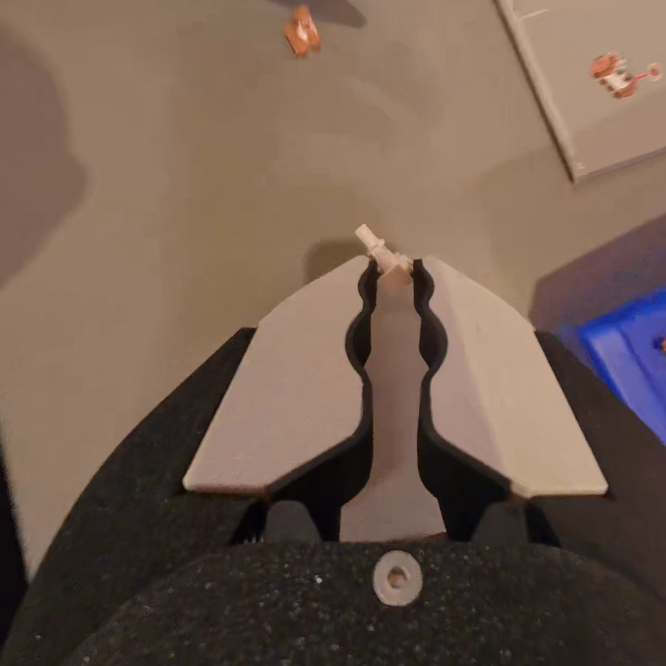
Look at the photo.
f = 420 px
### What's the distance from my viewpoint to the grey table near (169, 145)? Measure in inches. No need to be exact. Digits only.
9

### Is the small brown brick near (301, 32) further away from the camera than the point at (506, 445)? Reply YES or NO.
YES

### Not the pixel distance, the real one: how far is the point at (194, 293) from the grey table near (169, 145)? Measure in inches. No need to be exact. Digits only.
3

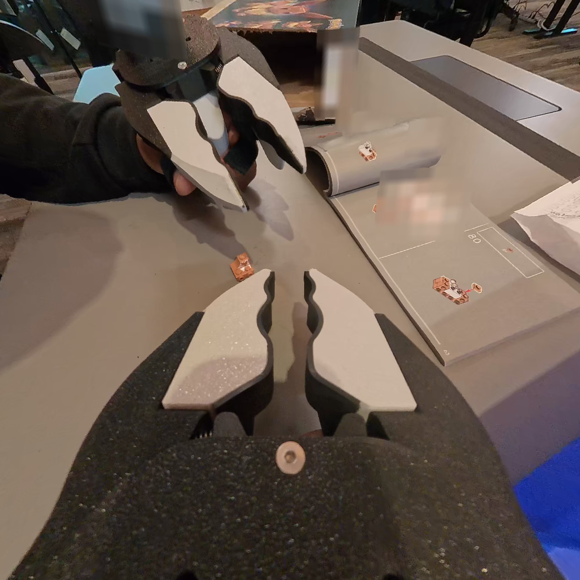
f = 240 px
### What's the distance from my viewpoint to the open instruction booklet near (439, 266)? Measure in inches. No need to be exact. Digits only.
8

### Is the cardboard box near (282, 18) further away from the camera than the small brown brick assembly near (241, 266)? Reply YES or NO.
YES

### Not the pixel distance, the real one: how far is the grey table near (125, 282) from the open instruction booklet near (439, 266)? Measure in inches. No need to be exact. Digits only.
11

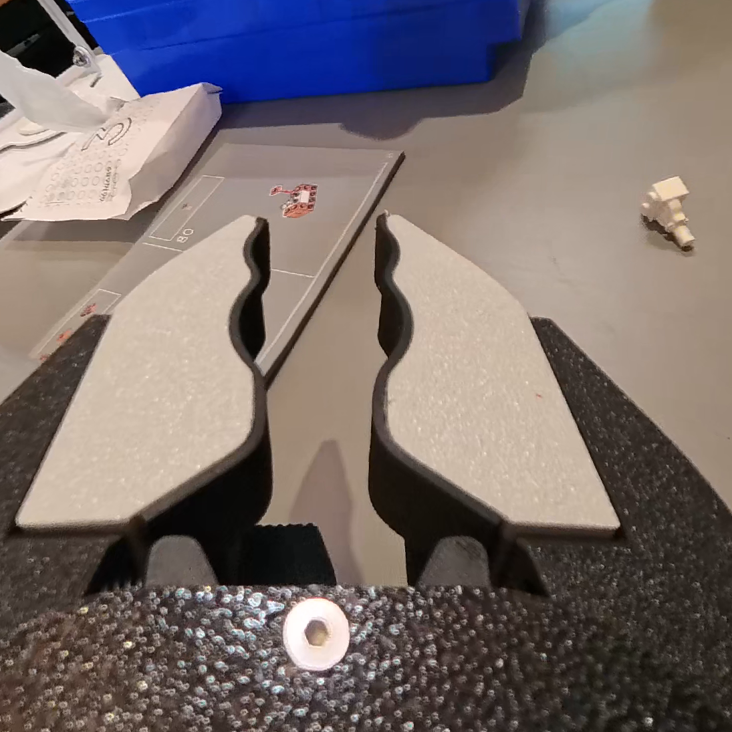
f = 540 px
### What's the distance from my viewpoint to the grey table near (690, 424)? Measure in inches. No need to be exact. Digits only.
7

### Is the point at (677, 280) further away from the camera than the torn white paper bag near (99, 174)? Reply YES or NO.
NO

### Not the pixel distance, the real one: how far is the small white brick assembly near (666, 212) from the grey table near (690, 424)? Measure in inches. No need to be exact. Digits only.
3

